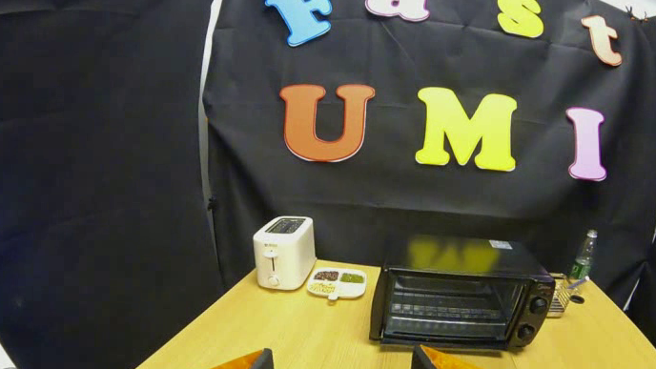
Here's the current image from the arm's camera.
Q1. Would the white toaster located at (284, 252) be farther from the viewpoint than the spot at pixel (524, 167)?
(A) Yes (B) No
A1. (B)

